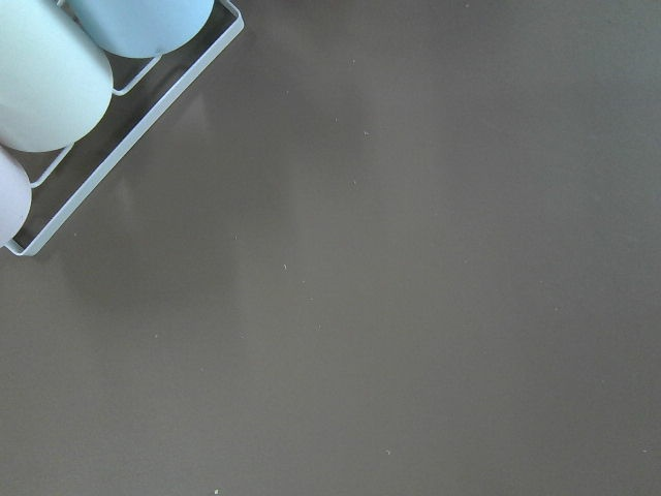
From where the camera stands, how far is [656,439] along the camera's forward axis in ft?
1.116

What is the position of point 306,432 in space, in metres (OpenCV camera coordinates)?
(-0.017, 0.128, 0.338)

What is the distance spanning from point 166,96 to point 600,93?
310 mm

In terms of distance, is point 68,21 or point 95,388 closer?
point 68,21

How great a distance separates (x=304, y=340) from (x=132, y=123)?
19.6 cm

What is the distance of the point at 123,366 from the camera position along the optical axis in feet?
1.108

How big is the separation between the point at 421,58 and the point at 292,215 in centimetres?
14.6

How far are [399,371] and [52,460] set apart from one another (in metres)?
0.252

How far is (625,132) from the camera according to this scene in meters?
0.346

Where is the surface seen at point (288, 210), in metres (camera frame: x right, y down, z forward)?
(-0.030, -0.029, 0.342)

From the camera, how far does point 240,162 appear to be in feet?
1.124

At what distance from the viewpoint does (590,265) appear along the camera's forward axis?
1.125 feet

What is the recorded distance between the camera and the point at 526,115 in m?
0.345

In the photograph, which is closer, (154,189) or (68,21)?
(68,21)

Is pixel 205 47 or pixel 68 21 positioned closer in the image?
pixel 68 21

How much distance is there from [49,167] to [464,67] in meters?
0.302

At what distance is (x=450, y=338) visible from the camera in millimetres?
341

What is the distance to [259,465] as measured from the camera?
0.337 metres

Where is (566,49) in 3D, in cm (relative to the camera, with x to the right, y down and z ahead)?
(17.0, -14.6, 34.6)

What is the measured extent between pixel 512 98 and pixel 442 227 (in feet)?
0.348

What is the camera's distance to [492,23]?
346 mm
